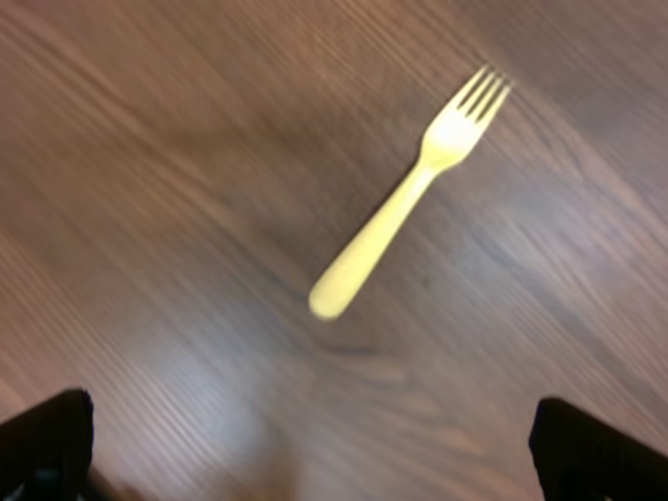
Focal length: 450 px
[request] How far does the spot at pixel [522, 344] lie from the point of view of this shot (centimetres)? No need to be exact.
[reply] ~26 centimetres
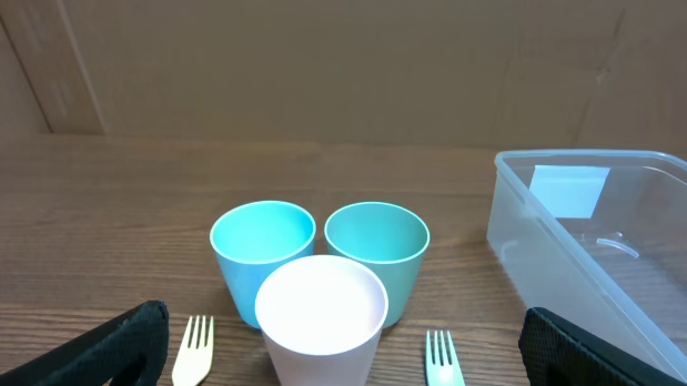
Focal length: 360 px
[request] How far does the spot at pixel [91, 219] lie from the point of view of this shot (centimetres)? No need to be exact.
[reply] ~42 centimetres
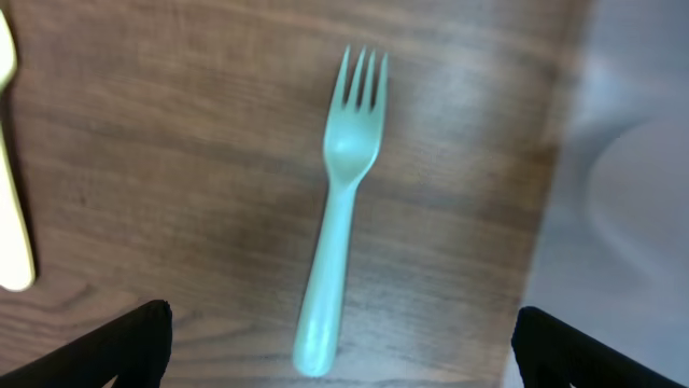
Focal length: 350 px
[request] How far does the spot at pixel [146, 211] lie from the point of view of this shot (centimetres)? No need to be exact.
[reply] ~18 centimetres
